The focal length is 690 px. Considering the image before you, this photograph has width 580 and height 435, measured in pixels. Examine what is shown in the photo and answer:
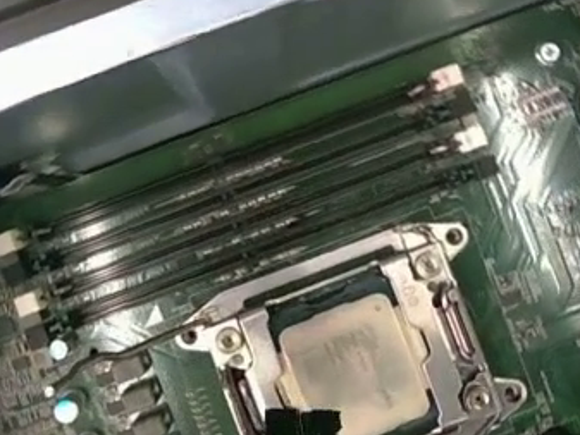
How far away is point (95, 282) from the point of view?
225 millimetres

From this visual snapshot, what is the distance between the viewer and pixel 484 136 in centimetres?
22.2

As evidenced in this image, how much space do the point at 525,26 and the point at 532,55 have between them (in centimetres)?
1.0

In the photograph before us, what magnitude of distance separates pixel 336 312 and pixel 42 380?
100 millimetres

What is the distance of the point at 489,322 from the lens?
0.763 feet

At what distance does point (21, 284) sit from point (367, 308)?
109 millimetres

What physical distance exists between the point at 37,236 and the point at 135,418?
6.8 cm

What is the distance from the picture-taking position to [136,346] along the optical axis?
226mm

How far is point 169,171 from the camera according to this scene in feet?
0.740

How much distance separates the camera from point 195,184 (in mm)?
226

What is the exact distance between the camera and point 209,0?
7.9 cm

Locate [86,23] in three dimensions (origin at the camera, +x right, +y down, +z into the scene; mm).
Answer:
(-24, -23, 78)

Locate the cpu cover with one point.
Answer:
[231,380]

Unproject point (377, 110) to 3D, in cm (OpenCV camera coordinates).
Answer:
(2.9, -3.5, 22.6)

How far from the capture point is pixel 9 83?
3.08 inches
